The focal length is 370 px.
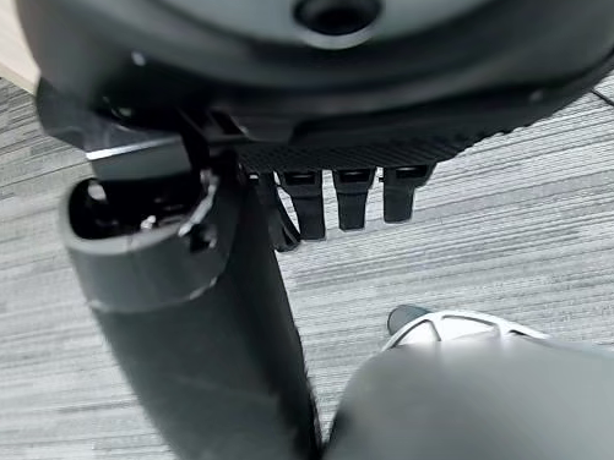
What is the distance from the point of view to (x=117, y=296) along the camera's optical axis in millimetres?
63

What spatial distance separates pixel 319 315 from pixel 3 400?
2.425ft

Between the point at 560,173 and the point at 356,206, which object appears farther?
the point at 560,173

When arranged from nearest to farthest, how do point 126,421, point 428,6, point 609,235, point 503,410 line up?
point 428,6
point 503,410
point 609,235
point 126,421

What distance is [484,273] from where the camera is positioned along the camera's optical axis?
1.804ft

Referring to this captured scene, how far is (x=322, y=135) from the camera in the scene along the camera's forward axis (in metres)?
0.066

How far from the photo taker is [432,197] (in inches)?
23.31

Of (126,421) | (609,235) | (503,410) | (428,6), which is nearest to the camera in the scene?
(428,6)

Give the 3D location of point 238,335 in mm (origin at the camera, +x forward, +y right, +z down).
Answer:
(71, -13, 21)

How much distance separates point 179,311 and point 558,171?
0.628 metres

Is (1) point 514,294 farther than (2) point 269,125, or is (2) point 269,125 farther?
(1) point 514,294

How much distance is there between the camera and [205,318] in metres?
0.067

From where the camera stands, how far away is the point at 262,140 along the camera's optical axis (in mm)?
66

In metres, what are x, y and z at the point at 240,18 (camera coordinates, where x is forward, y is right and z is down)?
(0.047, -0.008, -0.026)

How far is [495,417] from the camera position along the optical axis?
11.1 cm

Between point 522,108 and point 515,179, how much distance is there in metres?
0.577

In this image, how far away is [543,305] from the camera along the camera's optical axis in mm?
522

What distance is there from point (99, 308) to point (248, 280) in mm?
26

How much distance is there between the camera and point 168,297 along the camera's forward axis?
0.207ft

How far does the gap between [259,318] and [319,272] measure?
21.82 inches

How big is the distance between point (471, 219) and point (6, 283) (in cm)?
97.8

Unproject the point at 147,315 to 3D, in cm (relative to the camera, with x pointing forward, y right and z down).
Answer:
(6.5, -2.8, 1.5)

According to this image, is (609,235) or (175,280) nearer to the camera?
(175,280)
